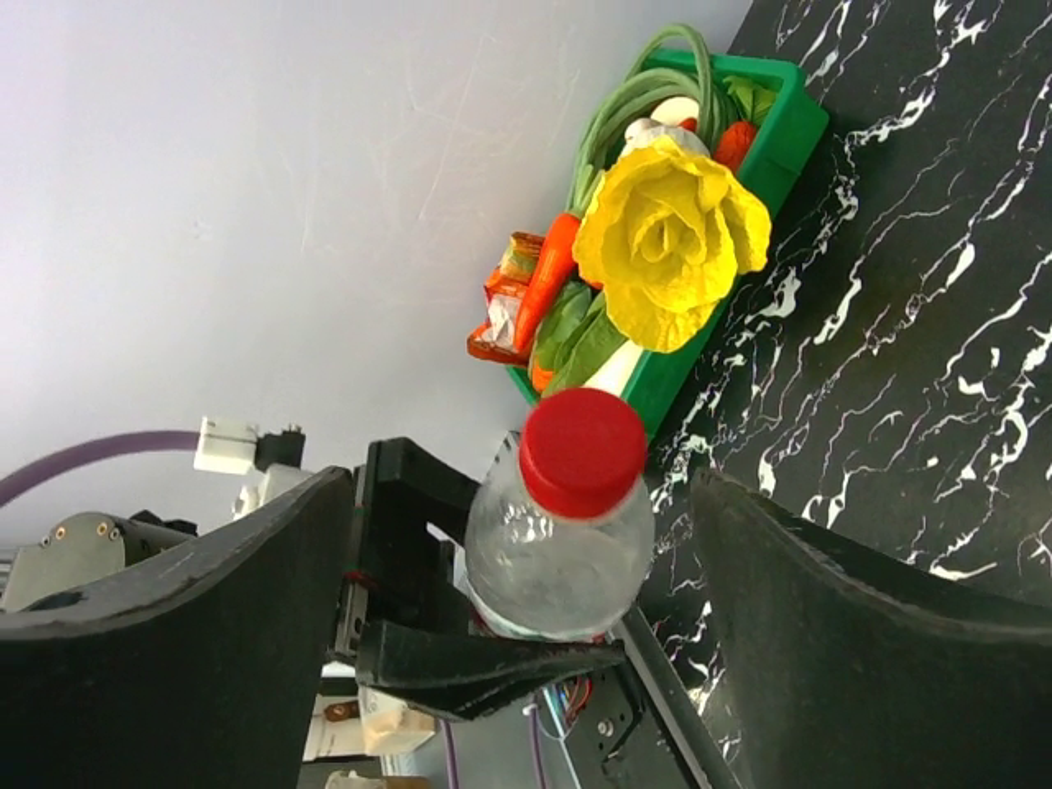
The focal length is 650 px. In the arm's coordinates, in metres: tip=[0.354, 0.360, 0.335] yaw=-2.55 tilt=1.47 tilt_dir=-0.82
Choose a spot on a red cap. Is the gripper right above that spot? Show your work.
Red cap: at (582, 452)
Where the gripper would land: (555, 492)
Offset right in the image ≈ 0.007 m
Offset up in the image ≈ 0.009 m
Image right, in the arm's axes = (cos(yaw), sin(yaw)) = (cos(-2.55), sin(-2.55)) = (-0.830, -0.558)
Image up, in the arm's axes = (-sin(yaw), cos(yaw)) = (0.558, -0.830)
Move = offset right × image right + offset up × image up = 0.007 × (-0.830, -0.558) + 0.009 × (0.558, -0.830) = (-0.001, -0.011) m
Target = tip + move = (0.354, 0.360) + (-0.001, -0.011) = (0.353, 0.349) m
Distance to move = √((-0.001)² + (-0.011)²) = 0.011 m
Lined up (within 0.02 m)? 0.011 < 0.02, so yes
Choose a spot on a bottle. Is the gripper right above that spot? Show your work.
Bottle: at (535, 576)
Where the gripper would land: (555, 492)
Offset right in the image ≈ -0.057 m
Offset up in the image ≈ -0.004 m
Image right, in the arm's axes = (cos(yaw), sin(yaw)) = (cos(-2.55), sin(-2.55)) = (-0.830, -0.558)
Image up, in the arm's axes = (-sin(yaw), cos(yaw)) = (0.558, -0.830)
Move = offset right × image right + offset up × image up = -0.057 × (-0.830, -0.558) + (-0.004) × (0.558, -0.830) = (0.045, 0.035) m
Target = tip + move = (0.354, 0.360) + (0.045, 0.035) = (0.399, 0.395) m
Distance to move = √(0.045² + 0.035²) = 0.057 m
Lined up (within 0.02 m)? 0.057 ≥ 0.02, so no
